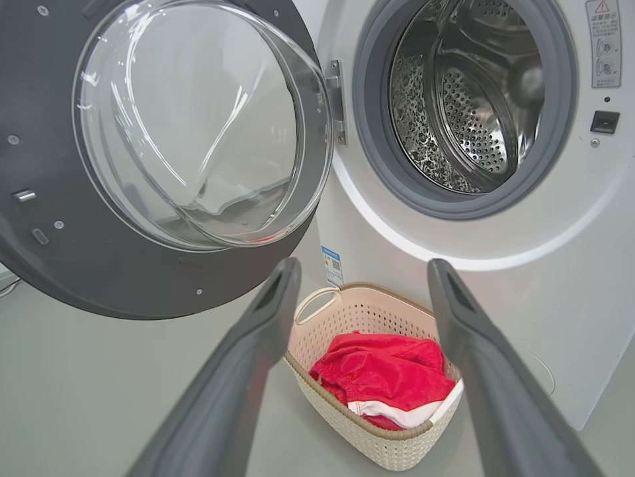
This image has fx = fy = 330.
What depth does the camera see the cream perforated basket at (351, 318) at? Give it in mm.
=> 608 millimetres
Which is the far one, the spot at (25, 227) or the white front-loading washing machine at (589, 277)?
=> the white front-loading washing machine at (589, 277)
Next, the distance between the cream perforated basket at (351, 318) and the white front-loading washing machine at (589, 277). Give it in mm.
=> 383 millimetres
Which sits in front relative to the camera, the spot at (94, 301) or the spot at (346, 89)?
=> the spot at (94, 301)
